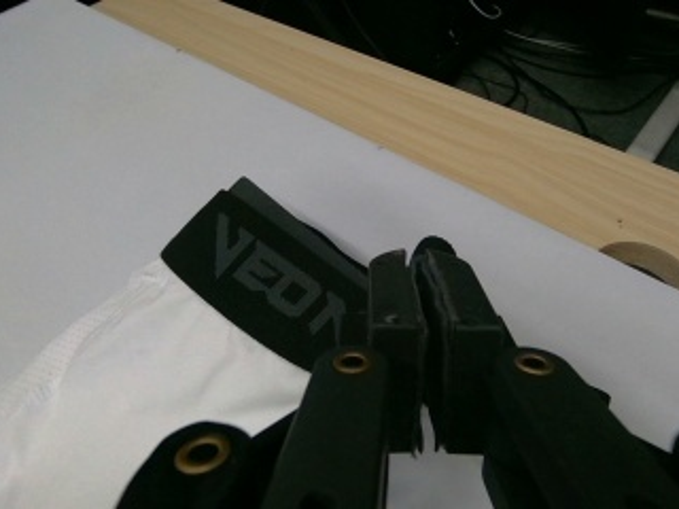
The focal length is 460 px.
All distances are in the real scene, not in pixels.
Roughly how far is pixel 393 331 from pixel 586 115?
1.415m

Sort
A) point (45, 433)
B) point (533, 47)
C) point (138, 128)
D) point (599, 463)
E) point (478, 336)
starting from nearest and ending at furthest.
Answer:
point (599, 463) → point (478, 336) → point (45, 433) → point (138, 128) → point (533, 47)

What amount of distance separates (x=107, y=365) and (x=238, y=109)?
0.590ft

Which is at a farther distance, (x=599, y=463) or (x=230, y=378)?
(x=230, y=378)

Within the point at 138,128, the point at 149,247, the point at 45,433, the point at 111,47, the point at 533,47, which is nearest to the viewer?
the point at 45,433

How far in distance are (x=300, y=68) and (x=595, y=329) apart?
289 mm

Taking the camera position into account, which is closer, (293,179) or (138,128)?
(293,179)

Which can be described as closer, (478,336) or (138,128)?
(478,336)

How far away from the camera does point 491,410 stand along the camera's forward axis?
0.237 feet

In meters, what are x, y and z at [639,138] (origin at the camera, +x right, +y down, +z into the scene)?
(0.765, -0.295, 1.122)

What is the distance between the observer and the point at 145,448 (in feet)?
0.569

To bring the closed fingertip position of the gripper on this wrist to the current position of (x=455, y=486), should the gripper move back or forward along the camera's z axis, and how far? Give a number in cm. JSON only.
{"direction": "forward", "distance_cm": 4.0}

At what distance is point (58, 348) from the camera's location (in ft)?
0.675

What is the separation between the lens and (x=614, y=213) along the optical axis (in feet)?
0.786

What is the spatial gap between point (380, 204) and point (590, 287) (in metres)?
0.105

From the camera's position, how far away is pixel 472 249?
0.694 ft

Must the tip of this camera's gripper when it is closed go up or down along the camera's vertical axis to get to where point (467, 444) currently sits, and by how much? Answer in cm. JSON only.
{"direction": "down", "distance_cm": 2.6}

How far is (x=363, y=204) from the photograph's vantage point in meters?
0.237

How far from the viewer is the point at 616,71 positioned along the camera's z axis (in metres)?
1.334

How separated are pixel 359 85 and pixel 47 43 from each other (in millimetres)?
266

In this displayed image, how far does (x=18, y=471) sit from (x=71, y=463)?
19 mm

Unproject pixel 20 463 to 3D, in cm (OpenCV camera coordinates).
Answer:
(-11.8, 7.7, 17.7)

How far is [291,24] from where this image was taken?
1366 mm

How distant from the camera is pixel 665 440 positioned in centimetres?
15.1

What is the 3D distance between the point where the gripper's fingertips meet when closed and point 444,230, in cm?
11.6

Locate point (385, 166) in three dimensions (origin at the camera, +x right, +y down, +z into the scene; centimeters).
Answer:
(2.6, -4.9, 25.3)

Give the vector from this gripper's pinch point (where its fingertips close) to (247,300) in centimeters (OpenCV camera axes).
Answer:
(-4.8, 0.9, 5.1)
